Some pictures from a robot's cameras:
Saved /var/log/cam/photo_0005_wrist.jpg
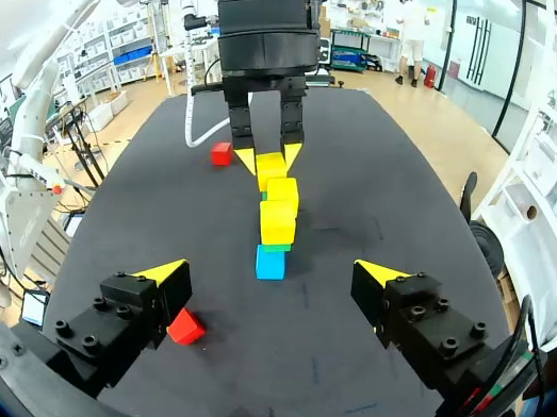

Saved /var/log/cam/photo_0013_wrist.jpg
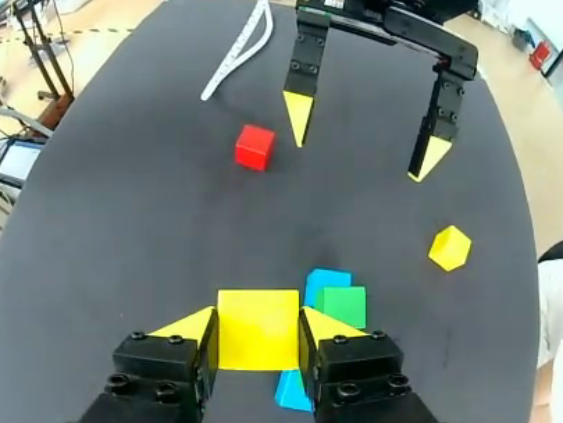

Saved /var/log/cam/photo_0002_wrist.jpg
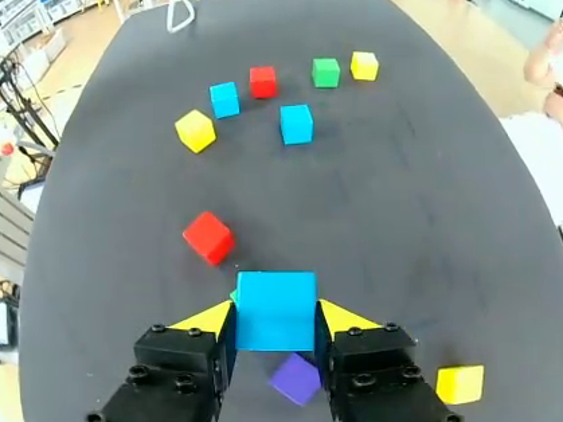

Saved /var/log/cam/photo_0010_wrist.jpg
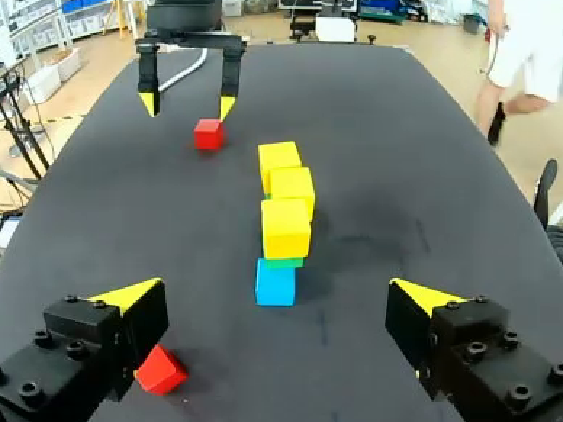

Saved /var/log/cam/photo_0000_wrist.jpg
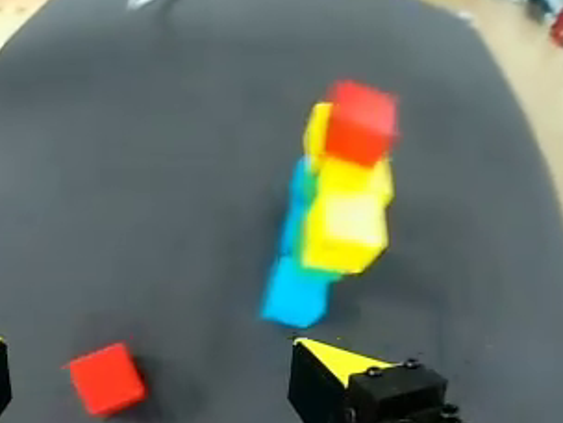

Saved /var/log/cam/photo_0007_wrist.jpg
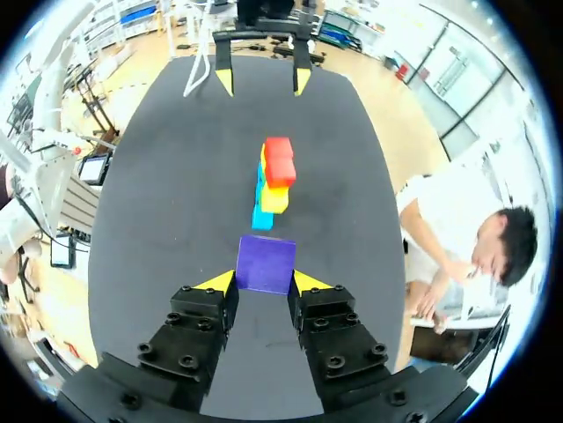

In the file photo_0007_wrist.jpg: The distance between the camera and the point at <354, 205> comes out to 360 millimeters.
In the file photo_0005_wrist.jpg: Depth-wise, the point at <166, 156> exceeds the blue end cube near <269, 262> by 168 millimeters.
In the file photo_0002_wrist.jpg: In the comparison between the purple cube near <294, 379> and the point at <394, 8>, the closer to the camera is the purple cube near <294, 379>.
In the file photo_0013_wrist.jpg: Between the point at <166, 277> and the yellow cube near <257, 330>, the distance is 157 millimeters.
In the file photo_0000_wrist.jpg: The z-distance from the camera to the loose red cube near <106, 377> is 170 millimeters.
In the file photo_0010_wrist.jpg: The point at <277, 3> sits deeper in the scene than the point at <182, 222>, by 2936 millimeters.
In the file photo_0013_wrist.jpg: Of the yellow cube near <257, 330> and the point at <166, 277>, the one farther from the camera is the point at <166, 277>.
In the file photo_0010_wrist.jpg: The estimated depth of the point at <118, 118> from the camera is 446 millimeters.
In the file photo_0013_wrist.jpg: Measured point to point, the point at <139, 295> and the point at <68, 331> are 83 millimeters apart.
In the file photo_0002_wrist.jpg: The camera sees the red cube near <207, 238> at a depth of 223 millimeters.
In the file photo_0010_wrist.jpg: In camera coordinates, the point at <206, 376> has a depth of 212 millimeters.
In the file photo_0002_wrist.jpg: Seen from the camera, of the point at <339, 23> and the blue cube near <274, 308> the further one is the point at <339, 23>.
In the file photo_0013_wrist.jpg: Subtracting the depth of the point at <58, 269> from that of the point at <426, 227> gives 74 millimeters.
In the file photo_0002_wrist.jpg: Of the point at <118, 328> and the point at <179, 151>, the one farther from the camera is the point at <179, 151>.
